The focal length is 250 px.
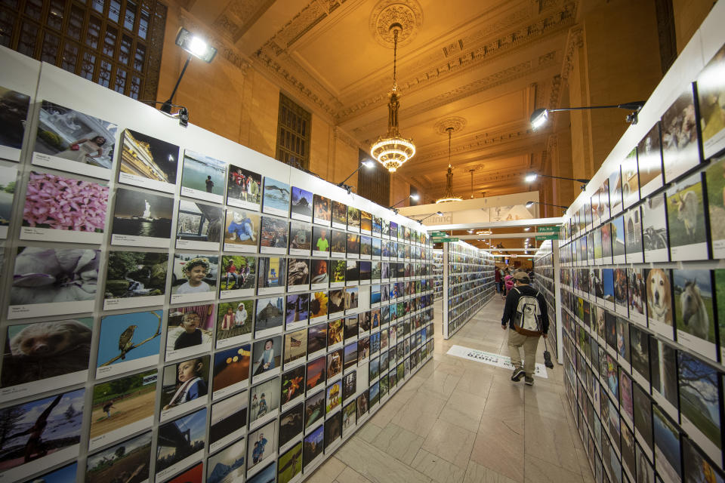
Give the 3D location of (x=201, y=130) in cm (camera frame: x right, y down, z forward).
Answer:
(-108, -74, 170)

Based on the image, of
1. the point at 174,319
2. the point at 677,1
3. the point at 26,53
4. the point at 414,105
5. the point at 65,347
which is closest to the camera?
the point at 65,347

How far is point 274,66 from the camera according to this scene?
7.13 m

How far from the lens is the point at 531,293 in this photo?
170 inches

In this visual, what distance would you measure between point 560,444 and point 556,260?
155 inches

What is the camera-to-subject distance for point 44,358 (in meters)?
1.12

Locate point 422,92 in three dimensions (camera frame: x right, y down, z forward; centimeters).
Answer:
(184, -458, 778)

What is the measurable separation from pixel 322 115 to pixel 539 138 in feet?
27.9

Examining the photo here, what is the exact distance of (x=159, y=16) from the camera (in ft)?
16.8

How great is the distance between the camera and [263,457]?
2037 mm

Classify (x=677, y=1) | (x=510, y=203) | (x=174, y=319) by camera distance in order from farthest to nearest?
(x=510, y=203), (x=677, y=1), (x=174, y=319)

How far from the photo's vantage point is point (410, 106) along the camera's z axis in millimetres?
8492

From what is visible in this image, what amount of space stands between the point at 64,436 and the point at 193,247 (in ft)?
3.31

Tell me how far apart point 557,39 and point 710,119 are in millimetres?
7290

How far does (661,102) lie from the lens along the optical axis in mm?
1271

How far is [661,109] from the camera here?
1.26m

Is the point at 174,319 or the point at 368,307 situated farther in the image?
the point at 368,307

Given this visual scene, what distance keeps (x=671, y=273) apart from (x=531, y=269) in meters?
17.7

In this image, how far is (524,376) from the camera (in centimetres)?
451

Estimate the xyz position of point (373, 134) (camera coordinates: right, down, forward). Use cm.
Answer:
(45, -436, 1036)

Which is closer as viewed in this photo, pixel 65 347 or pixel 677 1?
pixel 65 347

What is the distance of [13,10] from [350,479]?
7.62m

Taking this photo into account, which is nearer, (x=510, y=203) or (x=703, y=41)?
(x=703, y=41)
